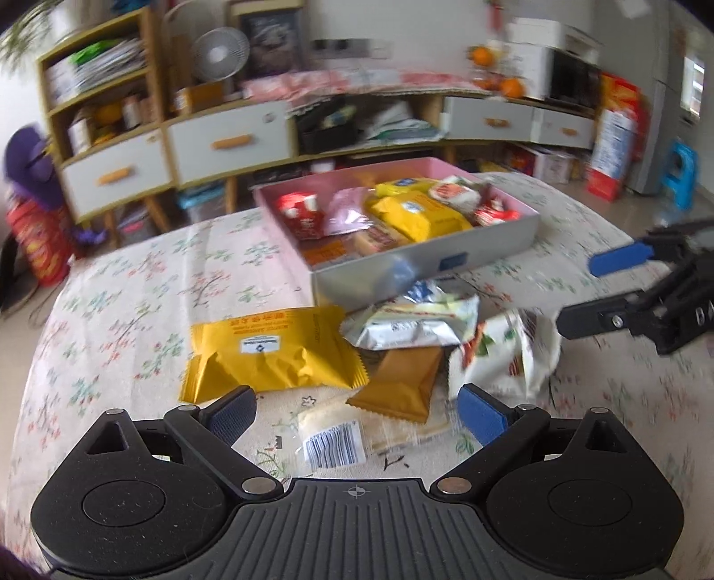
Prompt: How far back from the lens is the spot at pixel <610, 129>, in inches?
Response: It's 42 in away.

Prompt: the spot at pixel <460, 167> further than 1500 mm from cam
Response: Nope.

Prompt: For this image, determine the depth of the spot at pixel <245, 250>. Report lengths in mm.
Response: 343 mm.

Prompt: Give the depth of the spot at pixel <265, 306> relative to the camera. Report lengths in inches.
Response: The spot at pixel <265, 306> sits about 11 in away.

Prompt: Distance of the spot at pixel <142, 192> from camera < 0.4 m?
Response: Nope.

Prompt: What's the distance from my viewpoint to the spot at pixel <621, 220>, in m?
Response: Looks like 1.14 m.

